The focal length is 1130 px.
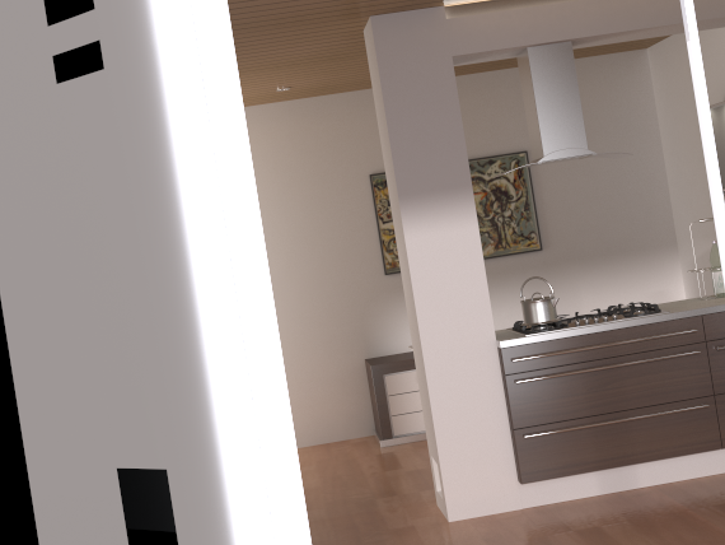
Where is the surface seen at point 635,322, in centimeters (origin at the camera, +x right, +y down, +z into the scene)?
(144, 26, 599)

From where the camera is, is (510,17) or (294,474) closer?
(294,474)

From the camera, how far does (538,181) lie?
8995 mm

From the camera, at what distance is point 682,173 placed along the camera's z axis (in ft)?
28.7

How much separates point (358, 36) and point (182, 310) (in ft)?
14.0

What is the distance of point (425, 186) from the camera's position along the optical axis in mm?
5957

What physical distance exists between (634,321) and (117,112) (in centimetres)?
412

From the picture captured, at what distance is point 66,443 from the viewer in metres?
2.42

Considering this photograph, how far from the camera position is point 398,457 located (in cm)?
789

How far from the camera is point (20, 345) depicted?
7.91ft

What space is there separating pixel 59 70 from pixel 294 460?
3.24 ft

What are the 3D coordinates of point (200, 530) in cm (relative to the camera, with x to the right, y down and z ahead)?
(-35, 56, 245)

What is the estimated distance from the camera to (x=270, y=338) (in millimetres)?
2486

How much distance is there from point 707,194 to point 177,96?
21.7 feet

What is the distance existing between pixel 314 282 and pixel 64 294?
6448 mm

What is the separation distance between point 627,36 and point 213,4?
425 cm

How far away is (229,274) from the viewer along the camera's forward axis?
2450 mm

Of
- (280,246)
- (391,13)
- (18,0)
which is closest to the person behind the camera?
(18,0)

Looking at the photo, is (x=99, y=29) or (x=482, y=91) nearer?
(x=99, y=29)

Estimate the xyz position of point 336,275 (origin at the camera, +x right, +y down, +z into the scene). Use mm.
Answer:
(-206, 24, 8873)

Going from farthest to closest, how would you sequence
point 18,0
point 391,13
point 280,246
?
point 280,246, point 391,13, point 18,0

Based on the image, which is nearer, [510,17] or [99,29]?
[99,29]

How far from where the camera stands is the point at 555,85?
6.08 meters
